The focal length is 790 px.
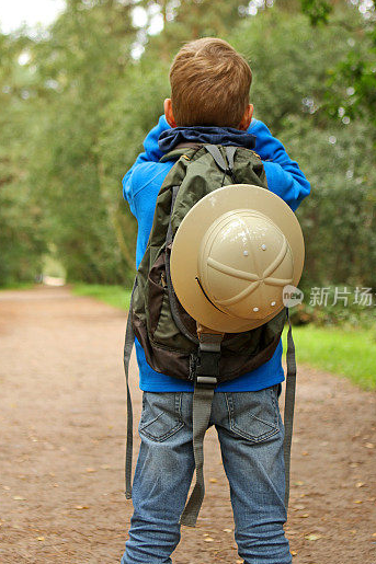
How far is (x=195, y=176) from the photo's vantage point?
2.38m

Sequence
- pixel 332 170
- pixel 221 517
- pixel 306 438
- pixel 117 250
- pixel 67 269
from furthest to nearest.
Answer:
pixel 67 269
pixel 117 250
pixel 332 170
pixel 306 438
pixel 221 517

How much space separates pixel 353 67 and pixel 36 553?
227 inches

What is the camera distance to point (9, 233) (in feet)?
154

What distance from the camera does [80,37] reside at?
1108 inches

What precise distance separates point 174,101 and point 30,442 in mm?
4464

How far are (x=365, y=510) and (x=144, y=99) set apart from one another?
17490 mm

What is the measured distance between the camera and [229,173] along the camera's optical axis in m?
2.43

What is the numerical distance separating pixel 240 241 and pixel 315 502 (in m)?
3.11

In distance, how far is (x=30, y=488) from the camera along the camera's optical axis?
5085 millimetres

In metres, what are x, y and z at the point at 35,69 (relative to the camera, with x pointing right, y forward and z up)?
(-5.91, 30.80, 8.25)

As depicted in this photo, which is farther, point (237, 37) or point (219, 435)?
point (237, 37)

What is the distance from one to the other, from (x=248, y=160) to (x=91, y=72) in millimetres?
27326

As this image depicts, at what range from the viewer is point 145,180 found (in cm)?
256

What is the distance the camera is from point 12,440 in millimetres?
6448

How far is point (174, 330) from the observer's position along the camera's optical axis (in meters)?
2.40

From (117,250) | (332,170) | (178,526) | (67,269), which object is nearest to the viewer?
(178,526)

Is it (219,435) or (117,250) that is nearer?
(219,435)

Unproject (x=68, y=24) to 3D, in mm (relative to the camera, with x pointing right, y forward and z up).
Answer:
(-4218, 28072, 9084)

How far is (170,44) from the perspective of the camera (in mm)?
24924

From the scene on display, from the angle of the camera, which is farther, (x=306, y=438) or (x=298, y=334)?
(x=298, y=334)

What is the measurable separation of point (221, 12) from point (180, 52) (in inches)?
866

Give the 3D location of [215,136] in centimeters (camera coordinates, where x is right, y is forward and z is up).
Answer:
(9, 250, 46)
